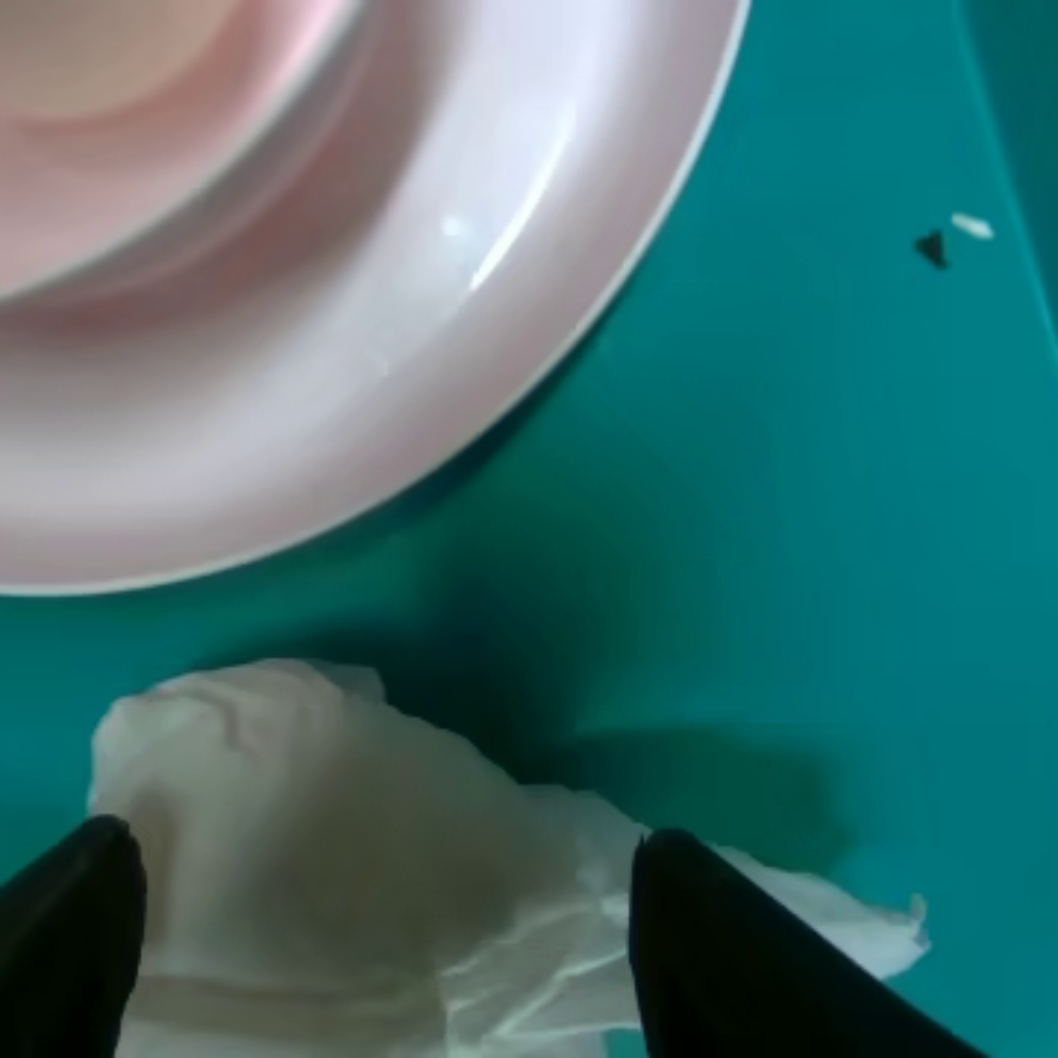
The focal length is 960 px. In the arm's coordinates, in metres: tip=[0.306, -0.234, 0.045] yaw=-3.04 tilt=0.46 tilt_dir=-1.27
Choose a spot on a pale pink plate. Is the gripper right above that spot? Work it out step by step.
Pale pink plate: at (110, 451)
Where the gripper would land: (396, 820)
Offset right in the picture ≈ -0.044 m
Offset up in the picture ≈ 0.045 m
Picture right, in the arm's axes = (cos(yaw), sin(yaw)) = (cos(-3.04), sin(-3.04)) = (-0.995, -0.101)
Picture up, in the arm's axes = (-sin(yaw), cos(yaw)) = (0.101, -0.995)
Move = offset right × picture right + offset up × picture up = -0.044 × (-0.995, -0.101) + 0.045 × (0.101, -0.995) = (0.048, -0.040) m
New position = tip + move = (0.306, -0.234) + (0.048, -0.040) = (0.354, -0.274) m
Distance to move = √(0.048² + (-0.040)²) = 0.062 m
Lined up (within 0.02 m)? 0.062 ≥ 0.02, so no
